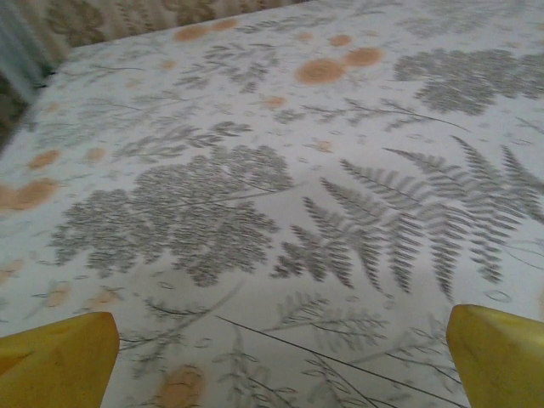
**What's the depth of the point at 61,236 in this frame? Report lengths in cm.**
20.9

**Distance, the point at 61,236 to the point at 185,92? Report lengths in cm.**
15.9

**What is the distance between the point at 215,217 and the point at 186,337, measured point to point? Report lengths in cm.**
7.1

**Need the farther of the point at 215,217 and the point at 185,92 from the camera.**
point at 185,92

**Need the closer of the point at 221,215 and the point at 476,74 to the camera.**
point at 221,215

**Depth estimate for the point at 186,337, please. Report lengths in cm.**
15.5

